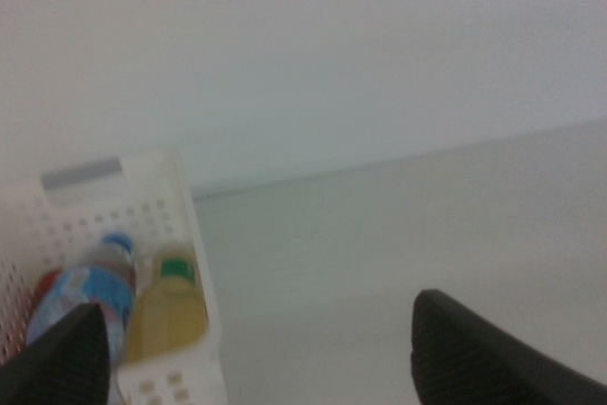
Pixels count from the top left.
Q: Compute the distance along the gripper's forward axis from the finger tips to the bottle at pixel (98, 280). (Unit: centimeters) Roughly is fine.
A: 24
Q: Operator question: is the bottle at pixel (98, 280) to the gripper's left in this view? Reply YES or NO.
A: YES
